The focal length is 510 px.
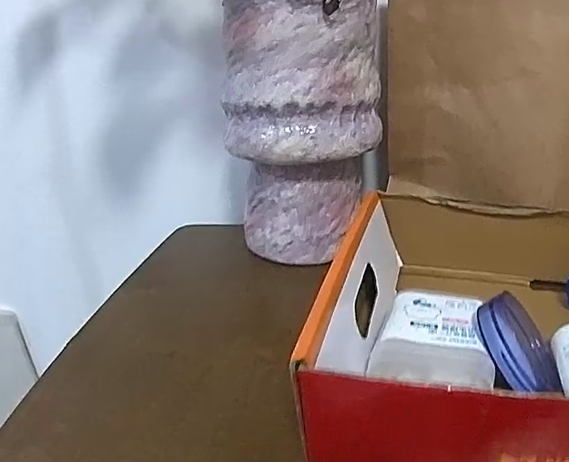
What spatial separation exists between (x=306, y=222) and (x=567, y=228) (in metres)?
0.209

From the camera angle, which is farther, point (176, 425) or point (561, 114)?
point (561, 114)

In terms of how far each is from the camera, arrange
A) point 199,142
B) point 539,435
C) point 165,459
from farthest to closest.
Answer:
point 199,142, point 165,459, point 539,435

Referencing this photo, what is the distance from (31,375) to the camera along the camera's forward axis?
0.750 meters

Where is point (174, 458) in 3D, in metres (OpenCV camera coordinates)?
(-0.061, 0.114, 0.244)

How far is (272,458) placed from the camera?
0.239m

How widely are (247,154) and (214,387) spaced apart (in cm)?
18.0

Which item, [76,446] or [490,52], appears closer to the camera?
[76,446]

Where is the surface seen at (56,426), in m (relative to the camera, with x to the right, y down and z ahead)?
(-0.142, 0.109, 0.270)

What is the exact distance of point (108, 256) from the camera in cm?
62.1

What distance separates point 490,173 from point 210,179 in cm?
28.7

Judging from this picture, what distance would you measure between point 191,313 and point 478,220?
0.229 meters

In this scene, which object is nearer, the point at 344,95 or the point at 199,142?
the point at 344,95

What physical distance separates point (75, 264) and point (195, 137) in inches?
9.94

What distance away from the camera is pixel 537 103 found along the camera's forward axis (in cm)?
37.1

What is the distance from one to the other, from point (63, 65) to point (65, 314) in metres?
0.342

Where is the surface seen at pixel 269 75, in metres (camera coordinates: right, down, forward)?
(-0.014, -0.114, 0.364)

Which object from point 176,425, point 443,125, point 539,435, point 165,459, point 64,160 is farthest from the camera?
point 64,160

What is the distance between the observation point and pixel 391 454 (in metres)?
0.200

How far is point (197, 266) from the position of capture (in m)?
0.451

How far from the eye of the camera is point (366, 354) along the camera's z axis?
270mm

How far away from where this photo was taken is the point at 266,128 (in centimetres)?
37.8

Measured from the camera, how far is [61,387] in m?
0.305
